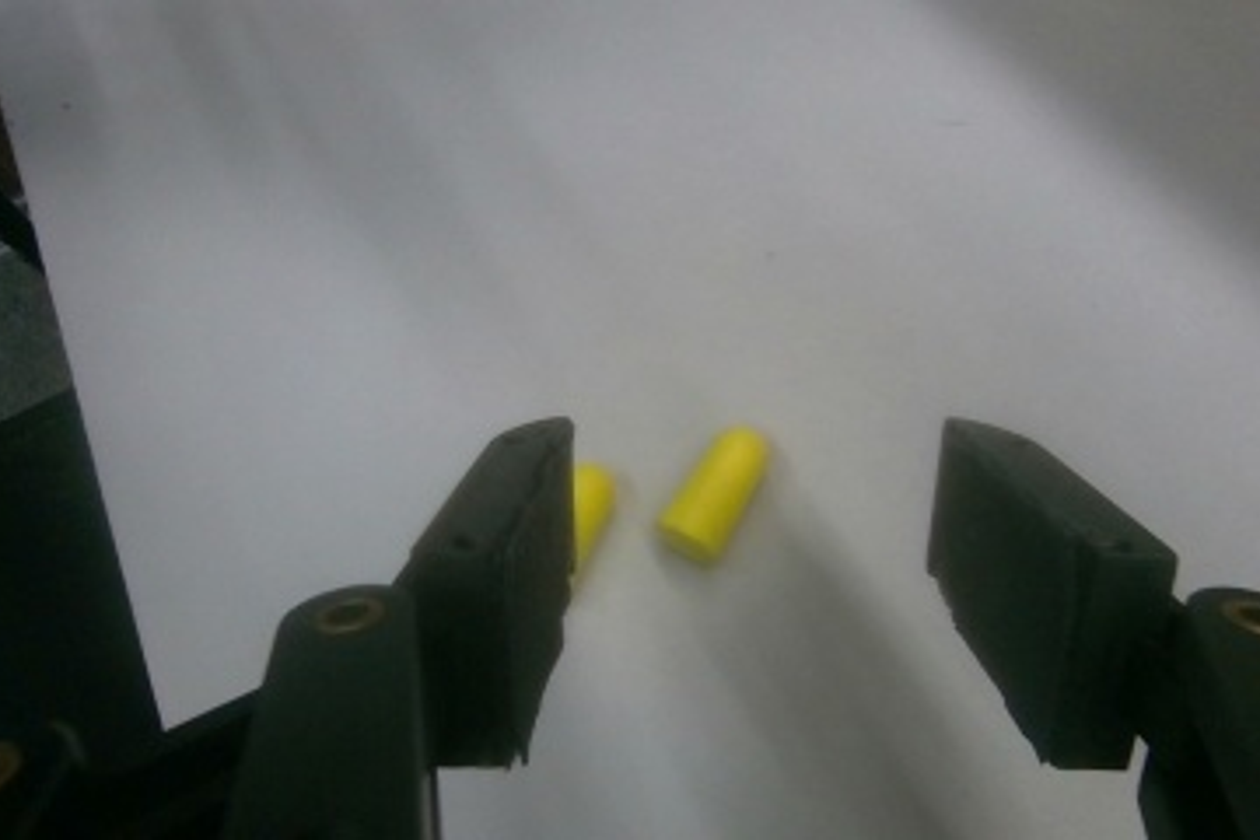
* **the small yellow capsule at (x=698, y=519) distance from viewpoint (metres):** 0.13
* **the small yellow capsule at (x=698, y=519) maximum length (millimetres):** 25
